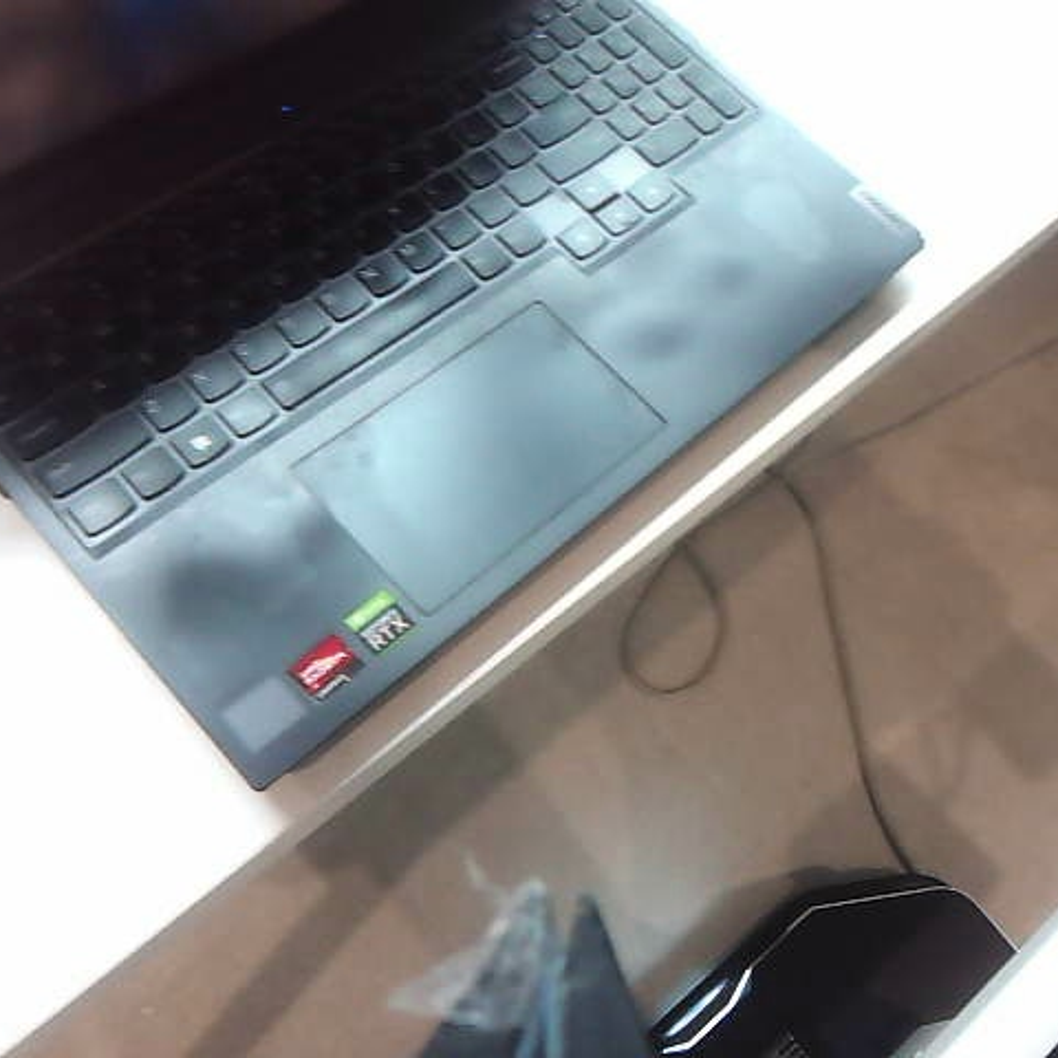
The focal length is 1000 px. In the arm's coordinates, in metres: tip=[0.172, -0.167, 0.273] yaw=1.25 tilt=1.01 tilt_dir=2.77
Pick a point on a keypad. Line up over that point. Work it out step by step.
Keypad: at (327, 241)
Where the gripper would land: (546, 1031)
Gap right in the image ≈ -0.108 m
Gap up in the image ≈ 0.281 m
Image right, in the arm's axes = (cos(yaw), sin(yaw)) = (cos(1.25), sin(1.25)) = (0.315, 0.949)
Image up, in the arm's axes = (-sin(yaw), cos(yaw)) = (-0.949, 0.315)
Move = gap right * image right + gap up * image up = -0.108 * (0.315, 0.949) + 0.281 * (-0.949, 0.315) = (-0.301, -0.014) m
Target = tip + move = (0.172, -0.167) + (-0.301, -0.014) = (-0.129, -0.181) m
Distance to move = sqrt((-0.301)^2 + (-0.014)^2) = 0.301 m
Lined up before moving (within 0.02 m)? 0.301 >= 0.02, so no
